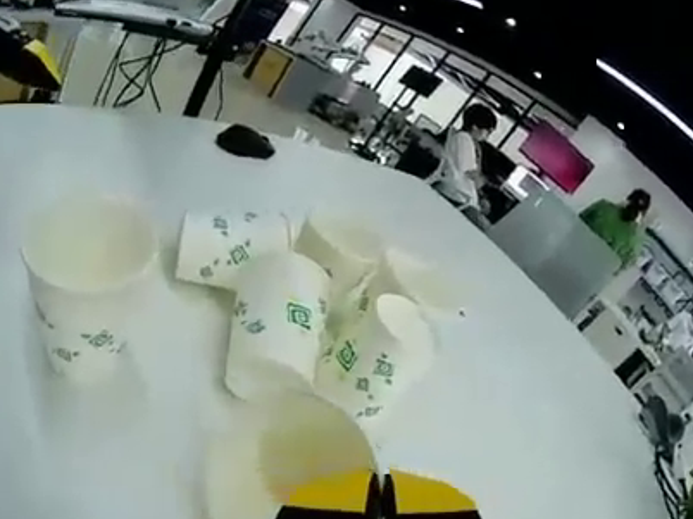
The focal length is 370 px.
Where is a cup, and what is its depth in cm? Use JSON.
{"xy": [278, 319], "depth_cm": 20.8}
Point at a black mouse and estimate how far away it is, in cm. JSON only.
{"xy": [243, 142], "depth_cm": 49.7}
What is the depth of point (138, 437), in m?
0.16
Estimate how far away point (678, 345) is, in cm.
268.7
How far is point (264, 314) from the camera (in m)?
0.21
